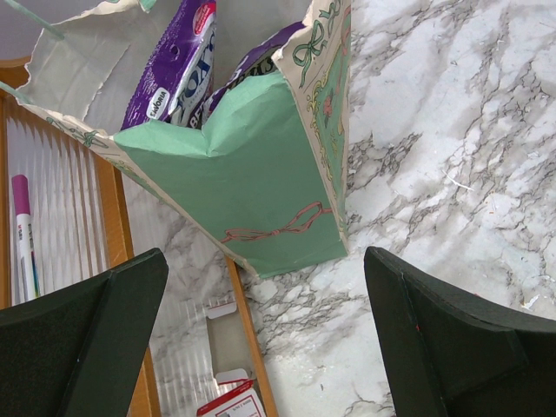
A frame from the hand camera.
If the end effector travels 0.04 m straight along where it's pointed, does it stop short of the bag near x=257, y=177? (yes/no)
yes
Report the distance the purple packet near x=175, y=87 lies ahead of the fingertips along the gripper's heading. [m] Number only.
0.141
So is the purple packet near x=175, y=87 left of the fingers, or right of them?
left
